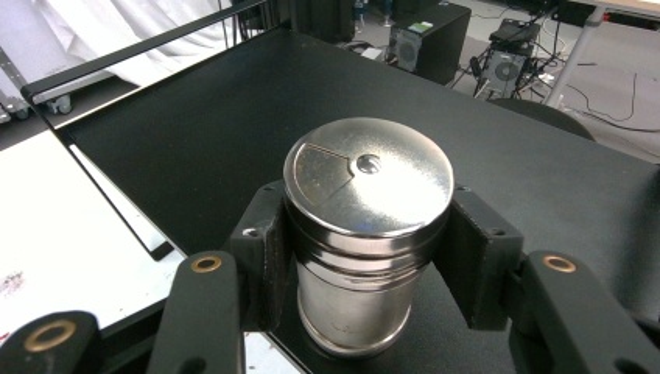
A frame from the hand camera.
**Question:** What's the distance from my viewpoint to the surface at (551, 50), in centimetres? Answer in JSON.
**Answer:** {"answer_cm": 188.2}

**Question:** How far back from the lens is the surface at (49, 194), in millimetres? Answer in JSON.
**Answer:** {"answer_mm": 387}

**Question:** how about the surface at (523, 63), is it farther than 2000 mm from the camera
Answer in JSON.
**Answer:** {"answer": false}

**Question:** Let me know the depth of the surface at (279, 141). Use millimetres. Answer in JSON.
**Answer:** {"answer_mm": 210}

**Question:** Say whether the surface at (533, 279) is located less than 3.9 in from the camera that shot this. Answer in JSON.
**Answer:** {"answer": true}

